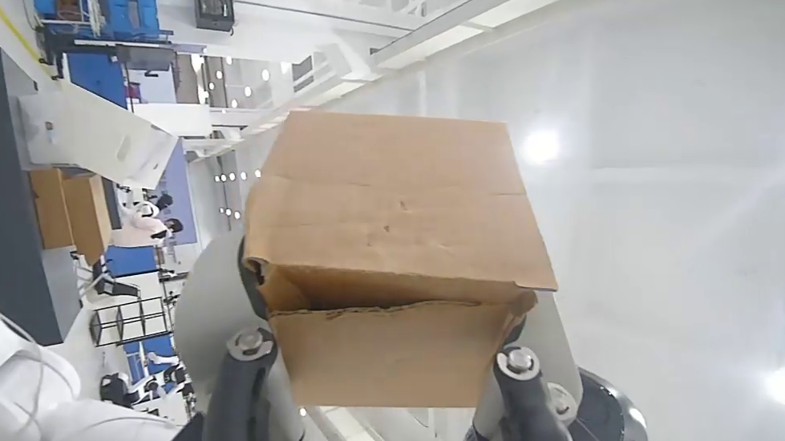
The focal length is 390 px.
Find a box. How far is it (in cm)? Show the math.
Pixel: (396, 248)
Edges: (244, 257), (549, 262)
Size in the image = √((549 - 244)² + (262 - 257)²) = 305 px
Actual size ≈ 7.9 cm
Distance from the camera = focal length · actual size / size in the image = 390 · 7.9 / 305 = 10.1 cm
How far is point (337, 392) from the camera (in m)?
0.127
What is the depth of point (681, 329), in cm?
411.7
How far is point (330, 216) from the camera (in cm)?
10.7
